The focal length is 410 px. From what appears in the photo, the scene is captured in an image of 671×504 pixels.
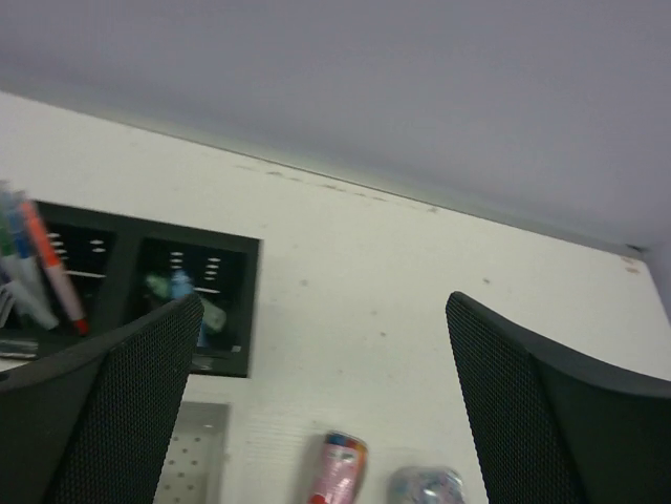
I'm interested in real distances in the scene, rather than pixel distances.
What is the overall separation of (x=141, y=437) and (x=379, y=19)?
16.61 inches

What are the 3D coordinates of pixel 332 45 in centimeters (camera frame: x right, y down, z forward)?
(-1.0, -22.2, 43.1)

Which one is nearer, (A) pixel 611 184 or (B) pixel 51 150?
(B) pixel 51 150

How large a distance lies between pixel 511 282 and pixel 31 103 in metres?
0.637

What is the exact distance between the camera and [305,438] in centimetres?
38.9

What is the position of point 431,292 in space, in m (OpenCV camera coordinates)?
(0.115, 0.048, 0.524)

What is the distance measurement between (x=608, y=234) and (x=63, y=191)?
82.7 cm

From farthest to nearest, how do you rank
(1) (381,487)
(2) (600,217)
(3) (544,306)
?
(2) (600,217), (3) (544,306), (1) (381,487)

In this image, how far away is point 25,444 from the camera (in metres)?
0.067

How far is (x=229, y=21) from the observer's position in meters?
0.412

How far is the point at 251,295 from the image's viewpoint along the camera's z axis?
0.299m

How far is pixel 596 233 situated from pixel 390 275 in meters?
0.448

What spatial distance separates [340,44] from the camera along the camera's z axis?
0.429 metres

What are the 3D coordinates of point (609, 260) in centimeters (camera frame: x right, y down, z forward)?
(45.9, 1.0, 69.4)

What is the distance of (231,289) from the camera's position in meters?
0.361

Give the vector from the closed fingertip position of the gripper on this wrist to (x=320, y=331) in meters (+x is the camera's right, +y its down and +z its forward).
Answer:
(-0.015, 0.058, 0.297)

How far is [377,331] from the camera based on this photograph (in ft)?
1.544

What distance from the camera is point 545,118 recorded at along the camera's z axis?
50.6cm

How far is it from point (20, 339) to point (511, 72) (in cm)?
50.2

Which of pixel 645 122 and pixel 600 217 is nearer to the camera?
pixel 645 122

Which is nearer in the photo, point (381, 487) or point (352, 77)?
point (381, 487)

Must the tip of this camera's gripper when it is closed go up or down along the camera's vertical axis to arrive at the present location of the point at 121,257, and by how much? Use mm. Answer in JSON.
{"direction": "up", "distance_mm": 23}

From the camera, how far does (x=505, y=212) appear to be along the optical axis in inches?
26.11

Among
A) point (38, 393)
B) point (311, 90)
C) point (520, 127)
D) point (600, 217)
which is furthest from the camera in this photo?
point (600, 217)

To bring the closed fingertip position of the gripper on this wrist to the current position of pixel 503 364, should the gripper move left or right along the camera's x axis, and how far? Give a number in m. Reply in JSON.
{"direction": "right", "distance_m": 0.049}

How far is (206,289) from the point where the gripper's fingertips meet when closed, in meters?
0.249

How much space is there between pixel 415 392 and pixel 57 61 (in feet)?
1.797
